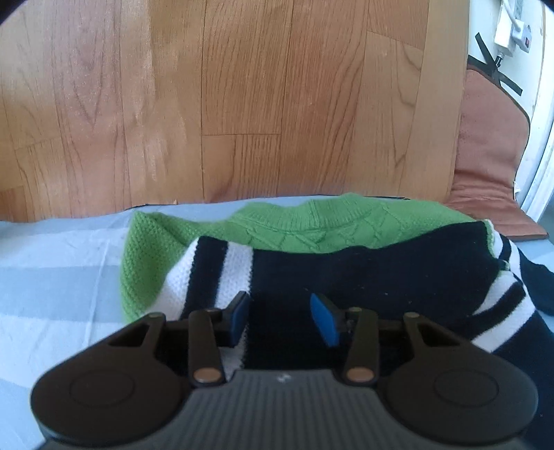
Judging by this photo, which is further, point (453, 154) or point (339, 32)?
point (453, 154)

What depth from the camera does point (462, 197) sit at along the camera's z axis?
36.4cm

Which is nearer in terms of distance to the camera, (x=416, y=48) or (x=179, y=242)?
(x=179, y=242)

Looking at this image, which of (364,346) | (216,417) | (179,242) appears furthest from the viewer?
(179,242)

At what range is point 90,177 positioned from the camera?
0.831 feet

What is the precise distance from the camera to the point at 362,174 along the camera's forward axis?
334 millimetres

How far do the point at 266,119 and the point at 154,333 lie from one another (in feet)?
0.856

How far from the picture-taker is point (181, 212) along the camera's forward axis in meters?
0.262

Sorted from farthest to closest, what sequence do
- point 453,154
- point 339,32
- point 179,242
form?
point 453,154
point 339,32
point 179,242

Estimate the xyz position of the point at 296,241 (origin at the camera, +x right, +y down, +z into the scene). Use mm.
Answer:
(11, 2, 212)

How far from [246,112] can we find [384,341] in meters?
0.266

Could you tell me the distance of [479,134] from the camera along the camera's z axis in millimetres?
318

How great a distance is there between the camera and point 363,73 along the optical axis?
0.257m

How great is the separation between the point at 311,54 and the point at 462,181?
32.4 cm

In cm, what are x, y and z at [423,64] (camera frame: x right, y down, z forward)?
(19.2, -23.8, 25.2)

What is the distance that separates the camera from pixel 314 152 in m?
0.305

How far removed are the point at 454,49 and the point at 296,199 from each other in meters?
0.338

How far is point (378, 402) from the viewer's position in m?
0.049

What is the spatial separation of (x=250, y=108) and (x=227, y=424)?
28.8 centimetres

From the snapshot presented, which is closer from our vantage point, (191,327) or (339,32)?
(191,327)

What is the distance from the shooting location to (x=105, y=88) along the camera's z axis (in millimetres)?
201

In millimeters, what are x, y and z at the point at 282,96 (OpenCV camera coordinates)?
(0, -162, 261)

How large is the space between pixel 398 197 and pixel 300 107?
0.198m
